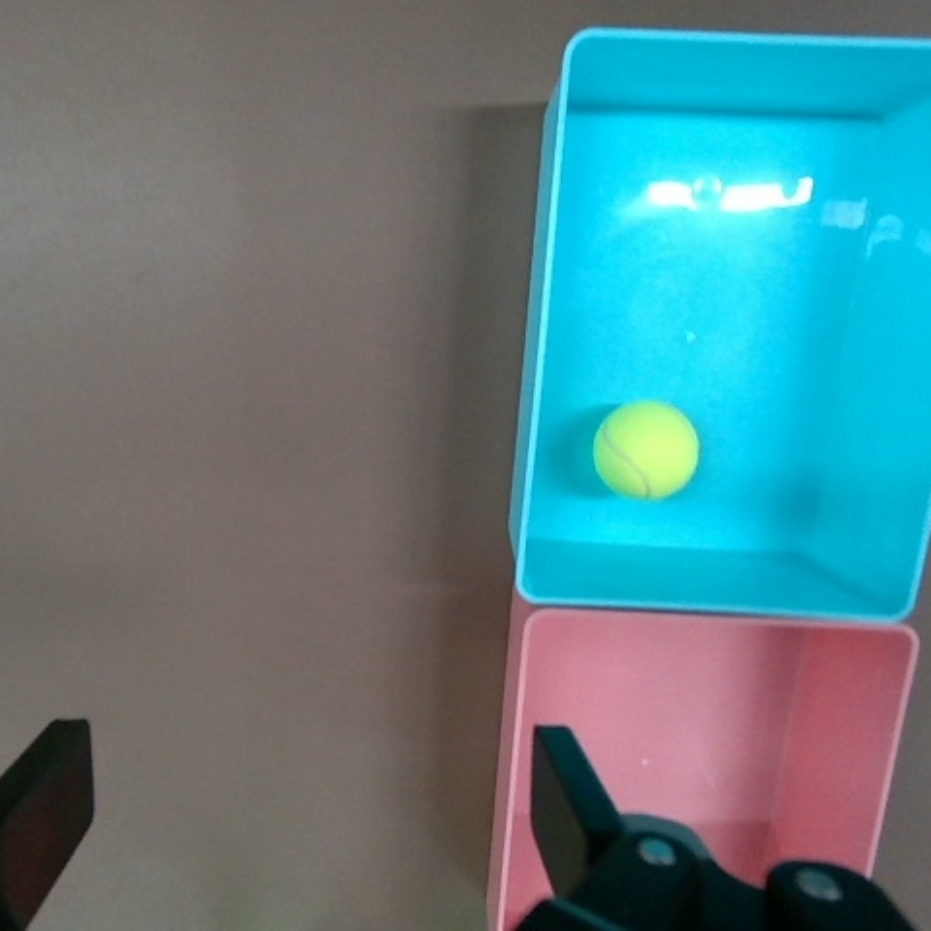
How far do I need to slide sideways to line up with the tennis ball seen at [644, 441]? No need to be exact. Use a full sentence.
The side-to-side move that centers the gripper on the tennis ball seen at [644, 441] is 19 centimeters right.

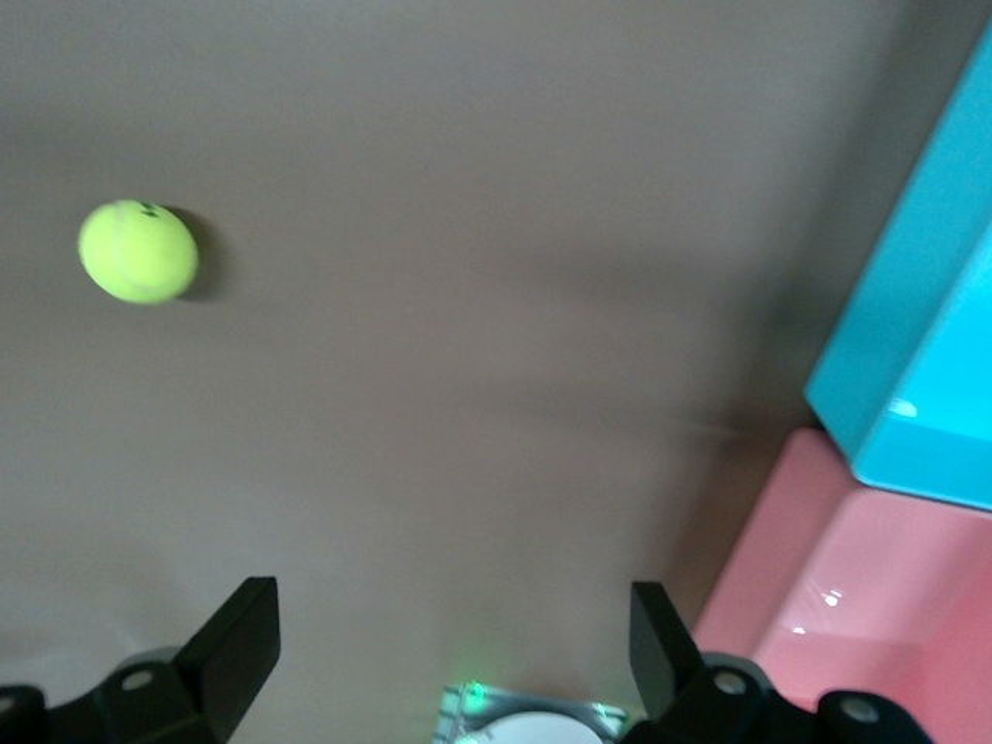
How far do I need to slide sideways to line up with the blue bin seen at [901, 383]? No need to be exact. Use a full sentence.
The side-to-side move that centers the gripper on the blue bin seen at [901, 383] is 26 centimeters right.

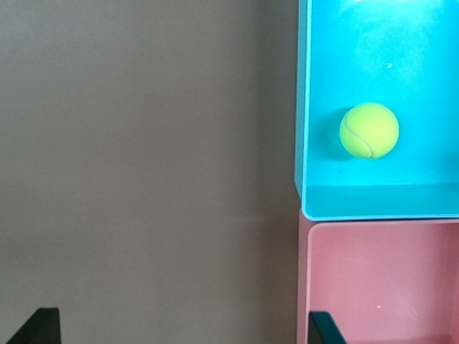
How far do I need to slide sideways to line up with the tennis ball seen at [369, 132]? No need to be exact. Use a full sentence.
The side-to-side move that centers the gripper on the tennis ball seen at [369, 132] is 19 centimeters right.

